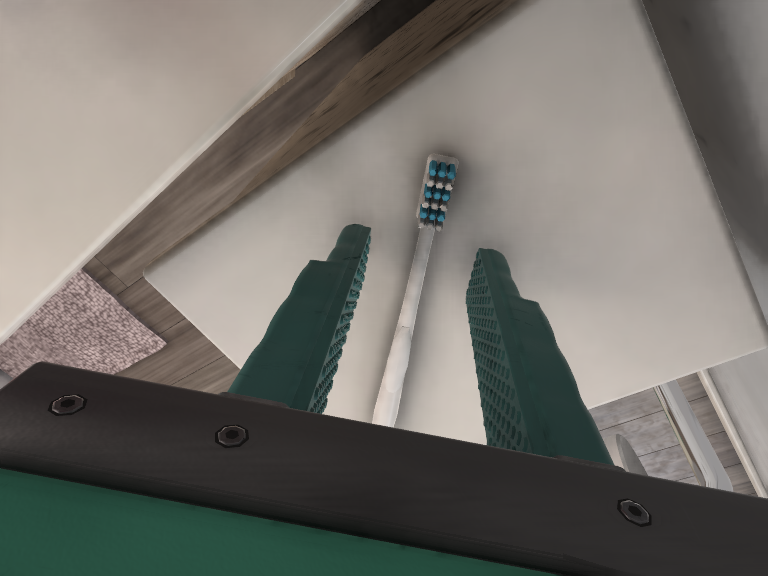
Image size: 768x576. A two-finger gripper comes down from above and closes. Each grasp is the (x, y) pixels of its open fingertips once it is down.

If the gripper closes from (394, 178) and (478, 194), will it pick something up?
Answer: Yes

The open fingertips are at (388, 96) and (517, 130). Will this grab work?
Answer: No

